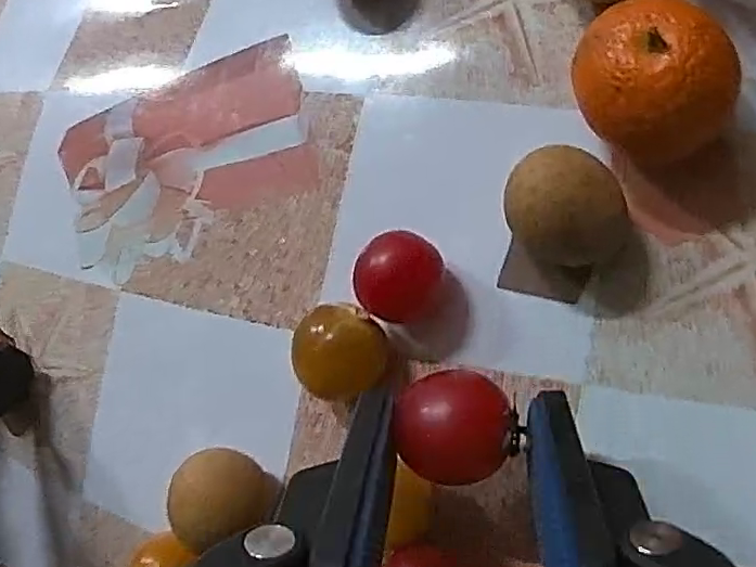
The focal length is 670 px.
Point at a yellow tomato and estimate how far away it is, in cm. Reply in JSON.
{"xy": [340, 351], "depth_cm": 13.9}
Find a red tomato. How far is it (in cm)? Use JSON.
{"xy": [399, 275], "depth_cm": 14.1}
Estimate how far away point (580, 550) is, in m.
0.07
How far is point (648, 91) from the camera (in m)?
0.12
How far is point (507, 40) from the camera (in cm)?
16.7
